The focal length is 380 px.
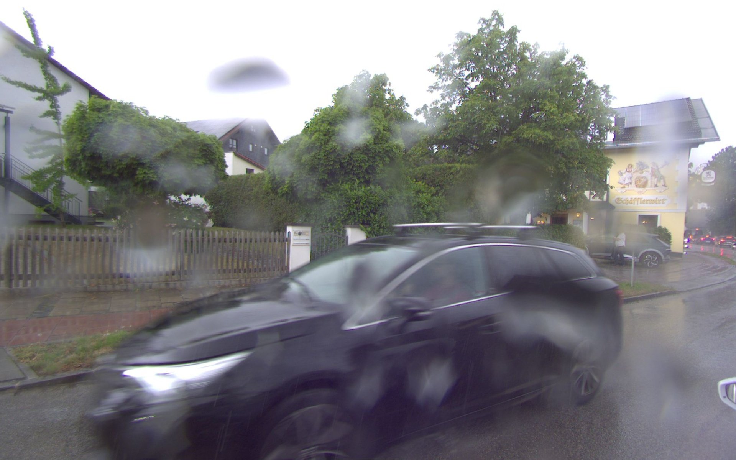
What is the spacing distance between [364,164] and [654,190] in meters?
22.8

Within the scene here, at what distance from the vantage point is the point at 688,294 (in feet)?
32.3

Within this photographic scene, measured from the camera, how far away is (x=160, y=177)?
10.2 metres

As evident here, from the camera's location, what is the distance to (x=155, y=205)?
36.3 ft

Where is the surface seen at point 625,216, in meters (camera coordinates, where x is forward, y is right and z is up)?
(24.51, 16.54, 0.99)

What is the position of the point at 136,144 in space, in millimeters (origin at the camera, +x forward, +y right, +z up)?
(9844, -6116, 2204)

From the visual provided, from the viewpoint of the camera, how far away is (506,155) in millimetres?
14389

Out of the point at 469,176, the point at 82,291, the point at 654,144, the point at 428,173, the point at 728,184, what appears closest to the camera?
the point at 82,291

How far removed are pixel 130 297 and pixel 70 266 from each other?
224 cm

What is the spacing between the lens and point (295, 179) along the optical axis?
31.6 ft

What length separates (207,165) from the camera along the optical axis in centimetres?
1103

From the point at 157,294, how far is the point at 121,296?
57 cm

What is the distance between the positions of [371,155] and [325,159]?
48.2 inches

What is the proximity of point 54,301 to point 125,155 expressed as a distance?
15.7ft

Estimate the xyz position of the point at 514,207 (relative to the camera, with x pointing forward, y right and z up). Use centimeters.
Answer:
(1303, 497, 82)

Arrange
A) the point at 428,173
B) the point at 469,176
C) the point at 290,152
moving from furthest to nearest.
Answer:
the point at 428,173
the point at 469,176
the point at 290,152

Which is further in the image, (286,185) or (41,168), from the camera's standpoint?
(41,168)

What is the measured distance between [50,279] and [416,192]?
28.6 ft

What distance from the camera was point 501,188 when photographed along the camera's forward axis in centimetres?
1348

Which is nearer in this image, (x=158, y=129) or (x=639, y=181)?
(x=158, y=129)

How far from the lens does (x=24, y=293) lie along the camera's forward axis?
6226mm

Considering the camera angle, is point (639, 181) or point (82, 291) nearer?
point (82, 291)

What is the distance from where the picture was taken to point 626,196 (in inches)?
963
